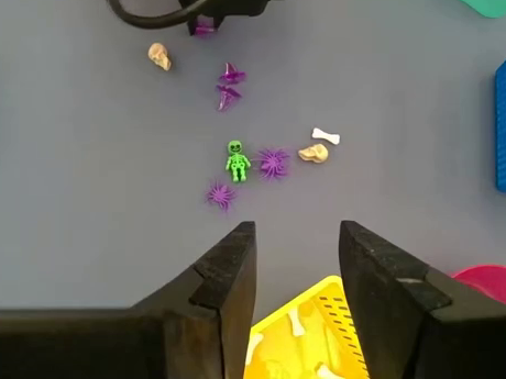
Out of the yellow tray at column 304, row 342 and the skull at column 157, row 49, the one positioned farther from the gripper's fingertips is the skull.
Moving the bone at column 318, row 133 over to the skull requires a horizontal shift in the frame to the left.
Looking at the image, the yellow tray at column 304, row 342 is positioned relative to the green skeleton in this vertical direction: down.
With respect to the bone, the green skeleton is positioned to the left in the frame.
